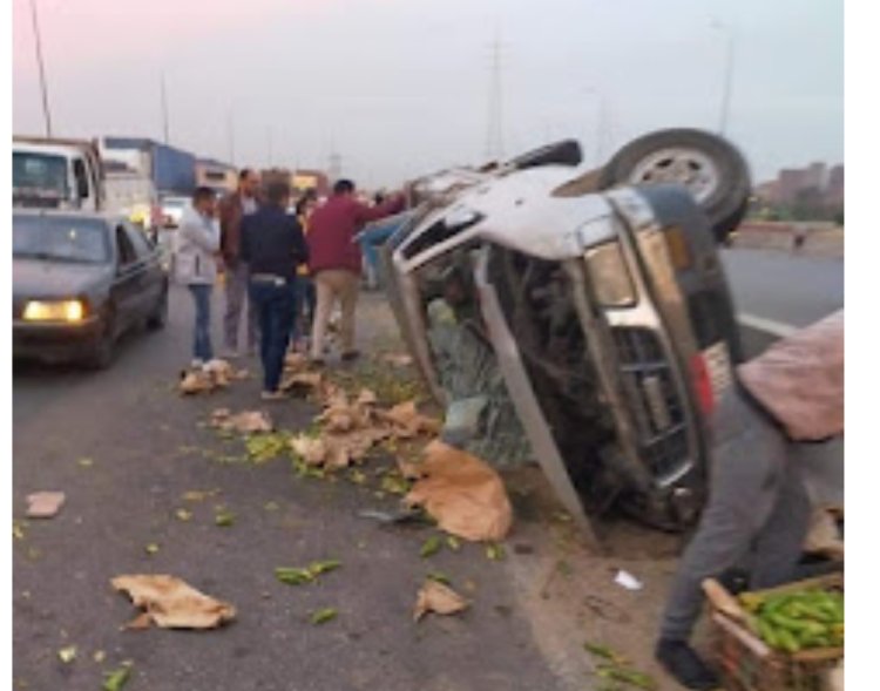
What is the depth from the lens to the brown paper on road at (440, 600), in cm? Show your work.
Edges: (415, 602), (468, 603)
True span across the view: about 23.9 cm
Span in the image = sqrt((468 - 415)^2 + (603 - 602)^2) = 53 px
Focal length: about 1000 px
Distance from the camera = focal length * true span / span in the image = 1000 * 23.9 / 53 = 450.9 cm
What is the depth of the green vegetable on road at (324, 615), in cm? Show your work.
Edges: (311, 621), (337, 611)
True span across the view: about 12.5 cm
Span in the image = sqrt((337 - 311)^2 + (621 - 611)^2) = 28 px
Distance from the camera = focal length * true span / span in the image = 1000 * 12.5 / 28 = 446.4 cm
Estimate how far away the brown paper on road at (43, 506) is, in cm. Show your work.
Edges: (25, 502), (64, 502)
True span across the view: about 21.9 cm
Span in the image = 64 - 25 = 39 px
Distance from the camera = focal length * true span / span in the image = 1000 * 21.9 / 39 = 561.5 cm
